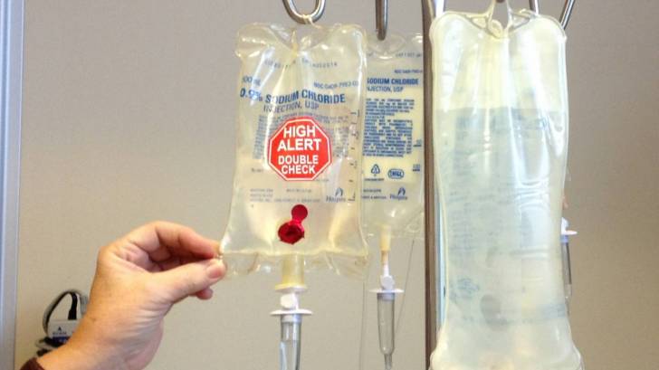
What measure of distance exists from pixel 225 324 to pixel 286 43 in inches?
35.4

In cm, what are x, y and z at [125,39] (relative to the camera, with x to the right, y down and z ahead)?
(-46, -33, 151)

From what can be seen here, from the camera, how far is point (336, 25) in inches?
29.8

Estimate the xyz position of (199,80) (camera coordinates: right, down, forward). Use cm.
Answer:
(-29, -24, 153)

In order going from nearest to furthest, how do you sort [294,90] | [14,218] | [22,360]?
1. [294,90]
2. [14,218]
3. [22,360]

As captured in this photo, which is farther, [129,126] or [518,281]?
[129,126]

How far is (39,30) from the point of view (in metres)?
1.49

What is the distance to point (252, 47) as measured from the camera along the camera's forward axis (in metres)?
0.75

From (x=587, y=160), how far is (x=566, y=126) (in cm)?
103

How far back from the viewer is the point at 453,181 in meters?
0.64

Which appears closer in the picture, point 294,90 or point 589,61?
point 294,90

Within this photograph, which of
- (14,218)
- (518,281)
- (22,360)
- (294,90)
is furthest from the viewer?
(22,360)

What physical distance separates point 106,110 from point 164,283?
83cm

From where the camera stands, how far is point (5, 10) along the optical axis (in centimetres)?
94

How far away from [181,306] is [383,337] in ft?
2.51

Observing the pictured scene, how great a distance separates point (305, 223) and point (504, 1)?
0.30 metres

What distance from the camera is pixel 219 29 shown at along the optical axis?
60.8 inches

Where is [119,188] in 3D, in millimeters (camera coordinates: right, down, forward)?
(-462, 8, 1495)

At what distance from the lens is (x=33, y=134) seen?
4.85ft

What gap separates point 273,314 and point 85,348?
27 centimetres

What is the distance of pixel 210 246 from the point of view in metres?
0.86

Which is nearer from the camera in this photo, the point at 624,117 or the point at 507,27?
the point at 507,27

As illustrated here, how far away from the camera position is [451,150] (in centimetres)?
64
